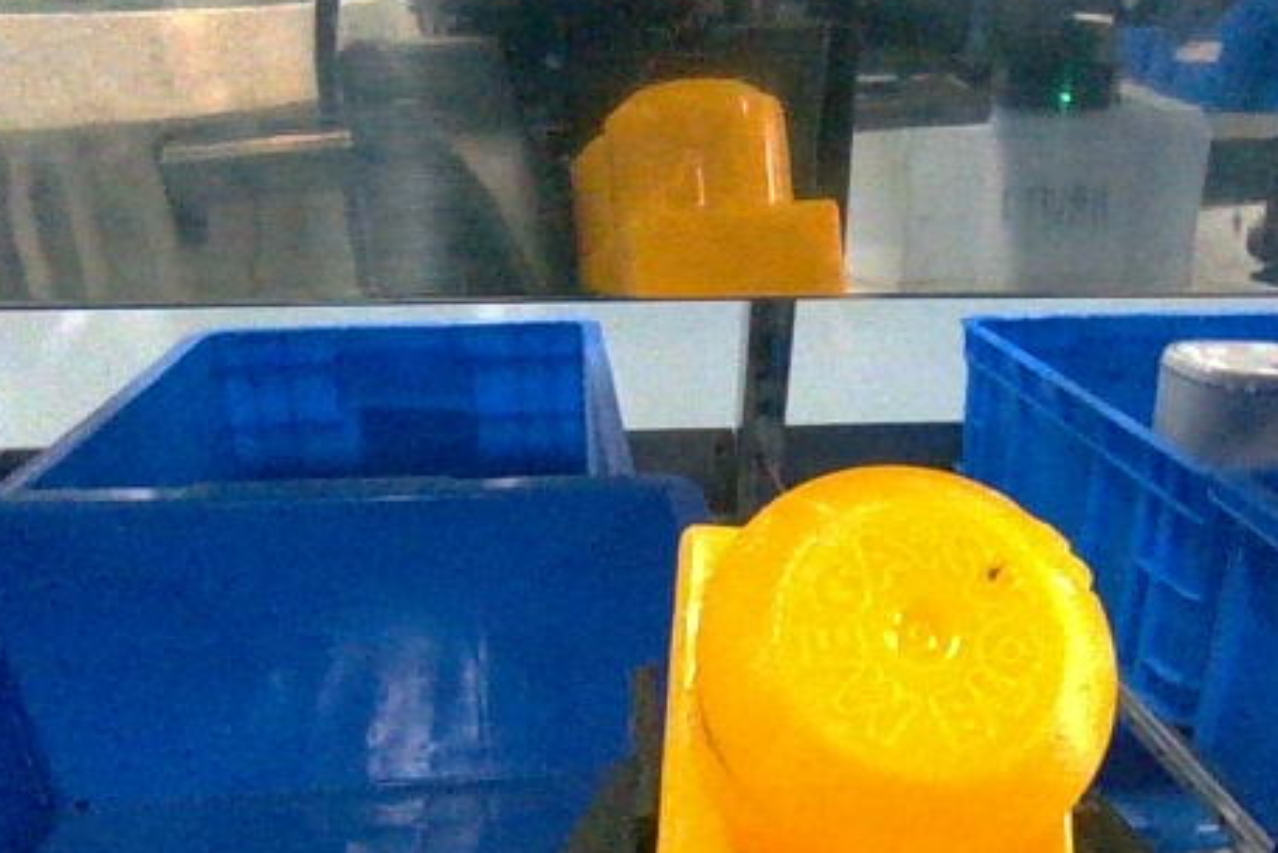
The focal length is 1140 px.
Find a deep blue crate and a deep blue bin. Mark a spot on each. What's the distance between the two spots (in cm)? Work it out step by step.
Deep blue crate: pixel (482, 398), depth ≈ 97.0 cm
Deep blue bin: pixel (1062, 440), depth ≈ 83.1 cm
Gap in the image plane ≈ 45.6 cm
Depth gap = 97.0 − 83.1 = 13.9 cm
Distance = √(gap in the image plane² + depth gap²) = √(45.6² + 13.9²) = 47.7 cm
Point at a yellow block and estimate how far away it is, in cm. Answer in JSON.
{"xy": [893, 671], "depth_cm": 6.9}
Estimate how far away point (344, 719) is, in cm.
58.1
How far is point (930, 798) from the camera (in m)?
0.067
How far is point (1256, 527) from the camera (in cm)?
55.5
